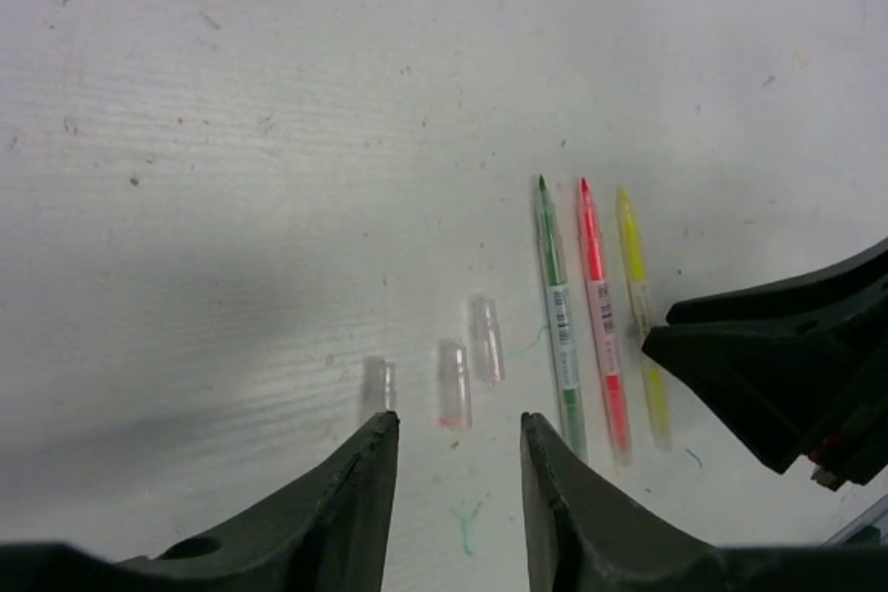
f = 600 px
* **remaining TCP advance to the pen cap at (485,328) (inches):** 3.1
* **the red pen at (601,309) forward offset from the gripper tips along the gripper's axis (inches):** 4.2
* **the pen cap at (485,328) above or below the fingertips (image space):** above
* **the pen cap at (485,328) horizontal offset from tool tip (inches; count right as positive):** +0.1
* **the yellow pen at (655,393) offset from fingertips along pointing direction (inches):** 4.1
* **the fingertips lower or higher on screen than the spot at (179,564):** higher
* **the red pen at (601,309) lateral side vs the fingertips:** right
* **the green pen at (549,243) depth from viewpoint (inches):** 9.8
